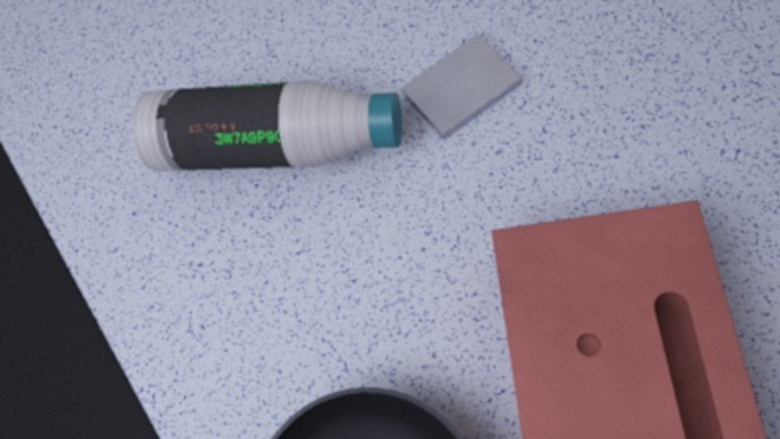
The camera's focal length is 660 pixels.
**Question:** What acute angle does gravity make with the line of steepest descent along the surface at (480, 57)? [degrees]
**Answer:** 90

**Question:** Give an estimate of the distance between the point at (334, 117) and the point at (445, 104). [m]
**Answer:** 0.069

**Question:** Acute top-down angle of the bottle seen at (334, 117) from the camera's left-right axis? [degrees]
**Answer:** 4

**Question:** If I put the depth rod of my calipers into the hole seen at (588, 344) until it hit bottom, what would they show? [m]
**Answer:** 0.006

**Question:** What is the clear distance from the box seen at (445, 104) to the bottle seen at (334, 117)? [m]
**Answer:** 0.013

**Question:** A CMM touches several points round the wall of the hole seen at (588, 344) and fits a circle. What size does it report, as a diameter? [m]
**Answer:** 0.010

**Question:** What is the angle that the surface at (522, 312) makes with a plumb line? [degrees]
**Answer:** 90

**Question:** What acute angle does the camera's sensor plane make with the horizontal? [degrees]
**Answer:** 25

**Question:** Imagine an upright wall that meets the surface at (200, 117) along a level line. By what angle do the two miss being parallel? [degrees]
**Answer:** 75

